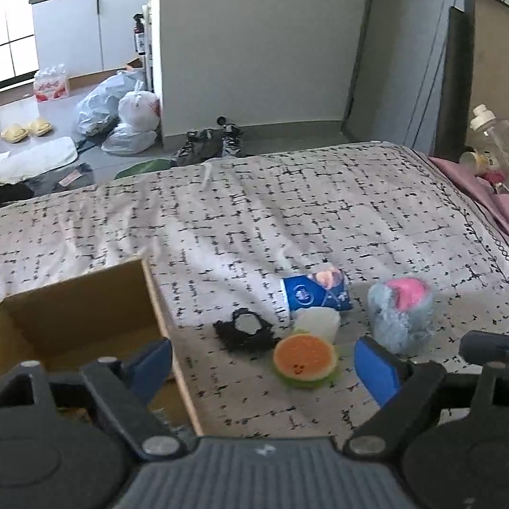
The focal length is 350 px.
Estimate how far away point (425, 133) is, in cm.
124.7
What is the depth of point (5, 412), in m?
0.058
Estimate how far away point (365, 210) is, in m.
0.540
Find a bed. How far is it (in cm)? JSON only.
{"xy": [316, 207], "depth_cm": 54.4}
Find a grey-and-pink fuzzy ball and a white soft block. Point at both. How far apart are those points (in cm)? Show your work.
Grey-and-pink fuzzy ball: at (400, 313), depth ≈ 32.6 cm
White soft block: at (318, 323), depth ≈ 35.1 cm
Difference across the image ≈ 8.0 cm
Depth difference = 35.1 - 32.6 = 2.5 cm
Straight-line distance = sqrt(difference across the image^2 + depth difference^2) = sqrt(8.0^2 + 2.5^2) = 8.4 cm
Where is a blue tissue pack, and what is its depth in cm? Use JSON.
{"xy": [315, 291], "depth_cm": 39.0}
